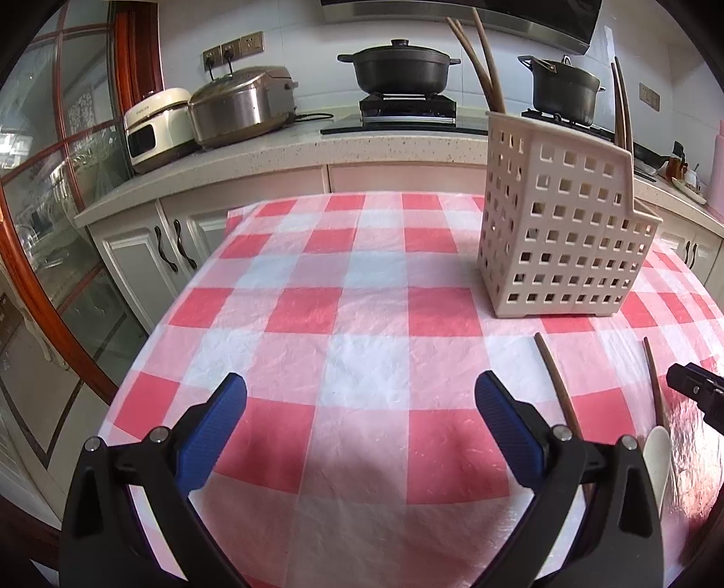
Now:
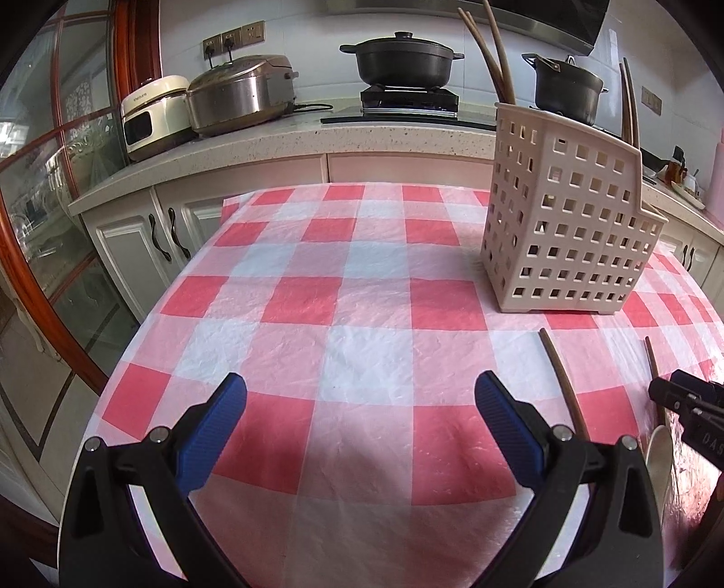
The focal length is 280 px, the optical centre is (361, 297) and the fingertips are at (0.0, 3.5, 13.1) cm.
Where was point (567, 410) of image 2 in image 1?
[562, 413]
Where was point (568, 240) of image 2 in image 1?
[559, 245]
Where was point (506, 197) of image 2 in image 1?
[498, 205]
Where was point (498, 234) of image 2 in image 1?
[493, 242]
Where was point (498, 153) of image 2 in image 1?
[490, 161]
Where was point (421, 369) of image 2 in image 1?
[418, 374]
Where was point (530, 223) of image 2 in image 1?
[520, 230]
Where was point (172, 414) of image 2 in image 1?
[175, 417]
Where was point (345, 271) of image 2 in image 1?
[345, 281]
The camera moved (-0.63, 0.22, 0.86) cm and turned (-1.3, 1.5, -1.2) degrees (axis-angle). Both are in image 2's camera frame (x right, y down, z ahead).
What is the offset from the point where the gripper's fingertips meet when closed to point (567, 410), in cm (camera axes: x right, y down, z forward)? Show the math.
Same point in image 1: (562, 413)
Lens distortion: too large to triangulate
Depth ≈ 13.1 cm
Right of the camera ≈ 13.2 cm
Down from the camera ≈ 7.2 cm
Offset = (right, down, depth) − fingertips = (13.2, 7.2, 13.1) − (0.0, 3.5, 13.1) = (13.2, 3.7, 0.0) cm
Between the fingers? no
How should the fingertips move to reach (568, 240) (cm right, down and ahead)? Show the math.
Same point in image 1: (559, 245)
Lens distortion: too large to triangulate
Depth ≈ 14.7 cm
Right of the camera ≈ 13.9 cm
Down from the camera ≈ -3.9 cm
Offset = (right, down, depth) − fingertips = (13.9, -3.9, 14.7) − (0.0, 3.5, 13.1) = (13.9, -7.4, 1.6) cm
Between the fingers? no
